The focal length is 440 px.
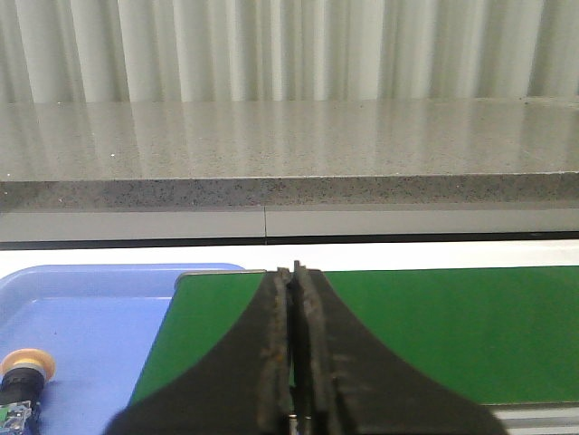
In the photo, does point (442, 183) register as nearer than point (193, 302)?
No

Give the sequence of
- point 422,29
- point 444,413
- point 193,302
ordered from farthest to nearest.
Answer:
point 422,29 > point 193,302 > point 444,413

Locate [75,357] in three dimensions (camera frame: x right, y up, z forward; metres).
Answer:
(-0.188, -0.140, 0.391)

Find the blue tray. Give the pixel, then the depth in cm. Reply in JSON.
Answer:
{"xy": [90, 309], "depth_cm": 45.3}

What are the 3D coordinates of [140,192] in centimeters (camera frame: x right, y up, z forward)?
(-18.8, 0.6, 55.9)

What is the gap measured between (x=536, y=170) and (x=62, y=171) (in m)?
0.606

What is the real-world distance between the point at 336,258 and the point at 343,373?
484mm

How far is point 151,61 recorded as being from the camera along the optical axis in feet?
3.421

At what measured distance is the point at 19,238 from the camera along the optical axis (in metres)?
0.585

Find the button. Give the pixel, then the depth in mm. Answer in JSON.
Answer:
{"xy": [21, 390], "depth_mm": 313}

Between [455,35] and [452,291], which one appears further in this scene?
[455,35]

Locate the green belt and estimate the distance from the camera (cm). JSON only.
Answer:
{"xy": [435, 325], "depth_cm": 32.2}

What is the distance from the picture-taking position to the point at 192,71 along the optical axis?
1043mm

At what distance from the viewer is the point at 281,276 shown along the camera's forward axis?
0.362 feet

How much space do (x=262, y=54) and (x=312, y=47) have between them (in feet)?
0.389

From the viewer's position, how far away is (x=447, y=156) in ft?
2.045

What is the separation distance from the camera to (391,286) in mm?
368

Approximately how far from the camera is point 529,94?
1.108 m

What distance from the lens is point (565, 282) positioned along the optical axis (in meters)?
0.369

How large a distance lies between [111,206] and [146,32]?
1.970 ft
